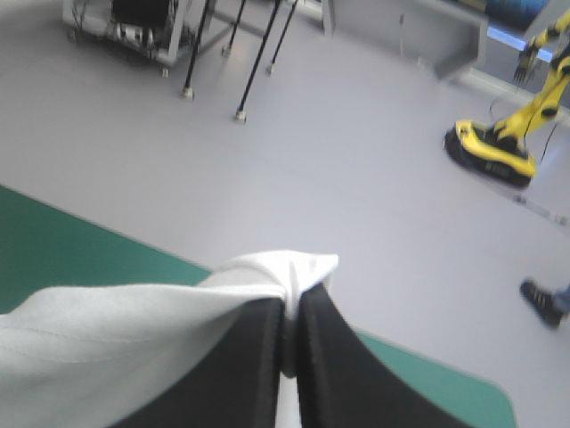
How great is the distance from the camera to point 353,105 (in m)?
3.345

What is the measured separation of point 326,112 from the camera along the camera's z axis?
308.5 centimetres

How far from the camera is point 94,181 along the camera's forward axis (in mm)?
1844

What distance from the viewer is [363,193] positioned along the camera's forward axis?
8.034 feet

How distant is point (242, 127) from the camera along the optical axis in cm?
256.6

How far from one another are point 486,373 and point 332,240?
32.18 inches

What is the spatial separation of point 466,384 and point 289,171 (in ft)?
5.761

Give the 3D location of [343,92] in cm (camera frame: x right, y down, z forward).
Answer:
(46.7, -79.7, 347.8)

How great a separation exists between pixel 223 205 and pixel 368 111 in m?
1.791

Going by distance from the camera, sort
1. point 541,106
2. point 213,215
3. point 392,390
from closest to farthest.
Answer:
point 392,390 → point 213,215 → point 541,106

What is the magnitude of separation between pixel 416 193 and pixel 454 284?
688 mm

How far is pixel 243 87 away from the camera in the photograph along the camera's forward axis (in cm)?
297.1

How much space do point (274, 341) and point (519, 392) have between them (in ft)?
6.822

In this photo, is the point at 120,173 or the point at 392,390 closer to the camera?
the point at 392,390

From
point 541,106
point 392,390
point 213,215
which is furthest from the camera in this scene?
point 541,106

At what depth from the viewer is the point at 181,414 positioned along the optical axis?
6.2 cm

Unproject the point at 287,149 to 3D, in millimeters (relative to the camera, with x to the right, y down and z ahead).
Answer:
(18, -255, 2546)

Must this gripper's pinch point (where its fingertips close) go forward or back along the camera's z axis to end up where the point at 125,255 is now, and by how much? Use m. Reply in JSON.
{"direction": "forward", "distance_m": 0.528}

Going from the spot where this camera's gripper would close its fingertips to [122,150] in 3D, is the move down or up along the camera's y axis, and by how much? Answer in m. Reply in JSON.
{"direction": "up", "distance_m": 0.233}

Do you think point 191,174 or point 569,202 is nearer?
point 191,174

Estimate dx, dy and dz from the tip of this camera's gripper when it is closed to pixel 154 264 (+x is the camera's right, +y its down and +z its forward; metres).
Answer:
(-0.194, 0.074, 0.535)

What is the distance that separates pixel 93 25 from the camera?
2.737 m

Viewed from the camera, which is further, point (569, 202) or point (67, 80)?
point (569, 202)

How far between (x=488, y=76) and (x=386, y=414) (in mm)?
5322

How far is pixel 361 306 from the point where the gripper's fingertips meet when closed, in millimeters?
1756

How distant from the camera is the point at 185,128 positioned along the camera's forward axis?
7.781ft

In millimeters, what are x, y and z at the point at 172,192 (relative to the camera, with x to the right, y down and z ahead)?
(-496, -5, 1954)
